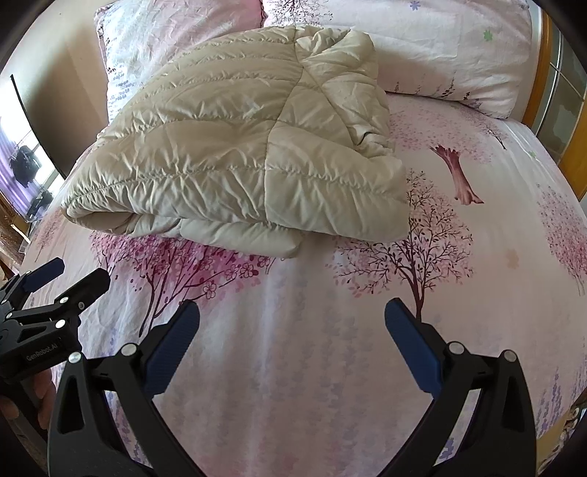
How far does point (x=368, y=128) lie from the point of view of this shot (cm)? Just the number.
Answer:
14.2
How far is point (x=181, y=337) from me, looking through this camera (cm)? Just the number.
Answer:
7.9
So how far is point (x=181, y=337) from point (x=207, y=357) (cm)? Just the number.
Answer:
5.1
Looking at this photo, what's the depth of point (x=285, y=216) (cm)? Just the number.
Answer:
11.9
Which would the camera see as farther away: point (x=262, y=334) or point (x=306, y=241)?
Answer:
point (x=306, y=241)
